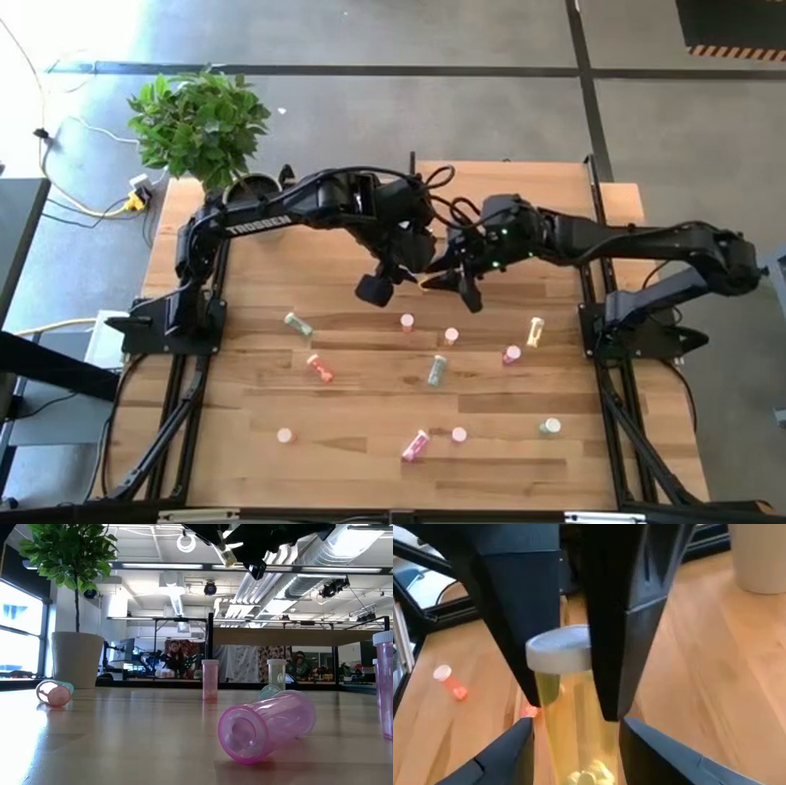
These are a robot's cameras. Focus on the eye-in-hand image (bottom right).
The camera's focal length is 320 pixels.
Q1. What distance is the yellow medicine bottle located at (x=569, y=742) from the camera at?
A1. around 10.3 centimeters

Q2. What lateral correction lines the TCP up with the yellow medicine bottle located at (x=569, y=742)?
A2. left 0.5 centimeters

